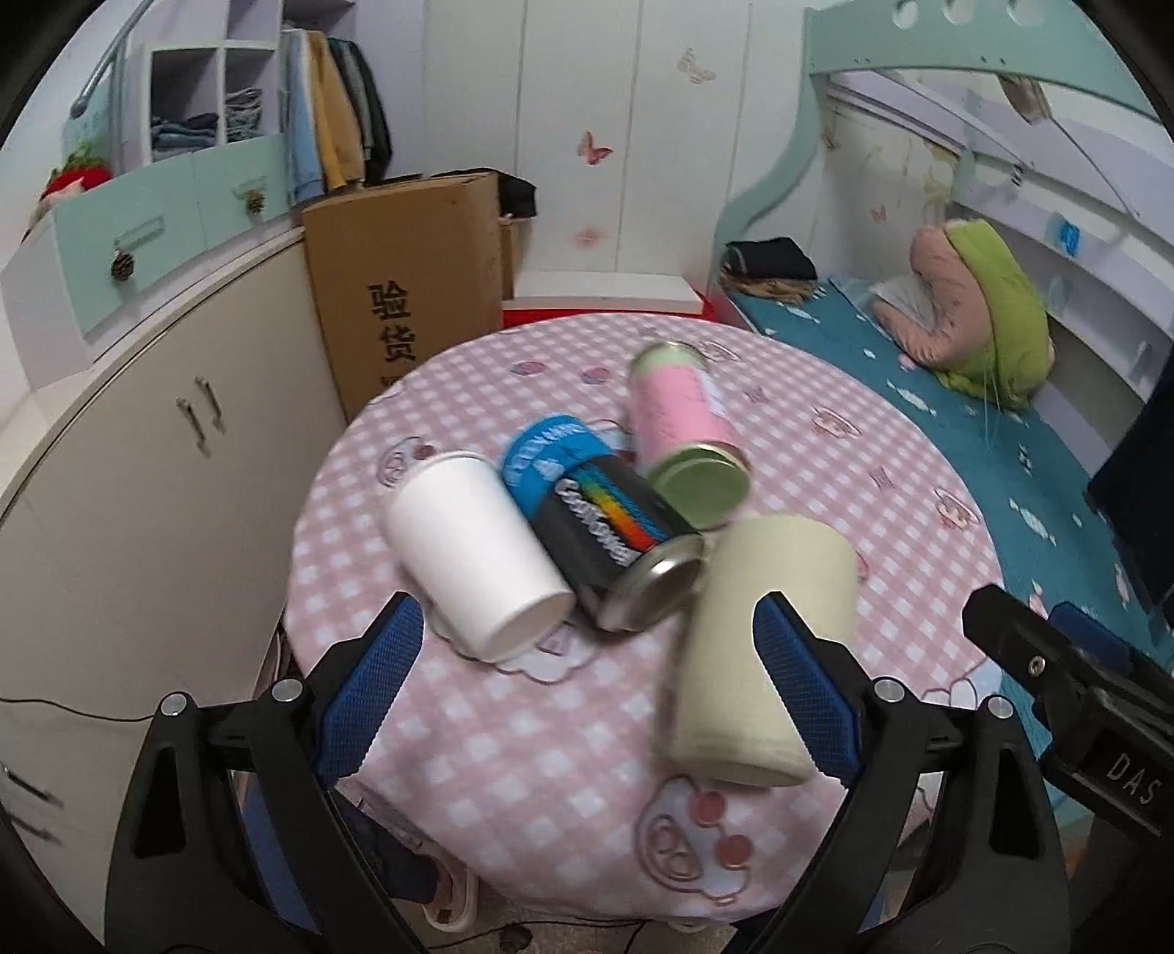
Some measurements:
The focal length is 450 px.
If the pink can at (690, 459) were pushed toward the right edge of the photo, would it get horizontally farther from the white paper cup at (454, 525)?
yes

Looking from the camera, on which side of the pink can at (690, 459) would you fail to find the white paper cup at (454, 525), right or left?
right

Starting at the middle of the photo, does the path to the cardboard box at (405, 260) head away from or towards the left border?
towards

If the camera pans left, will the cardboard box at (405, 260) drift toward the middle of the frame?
yes

